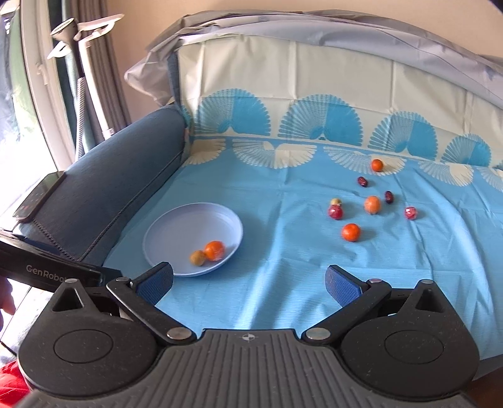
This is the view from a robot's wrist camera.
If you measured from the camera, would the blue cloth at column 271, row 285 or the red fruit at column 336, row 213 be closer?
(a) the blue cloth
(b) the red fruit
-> a
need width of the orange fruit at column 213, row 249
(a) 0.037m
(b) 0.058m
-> a
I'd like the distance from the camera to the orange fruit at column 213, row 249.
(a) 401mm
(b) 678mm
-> a
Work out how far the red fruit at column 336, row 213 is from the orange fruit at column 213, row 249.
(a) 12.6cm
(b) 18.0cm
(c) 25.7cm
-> c
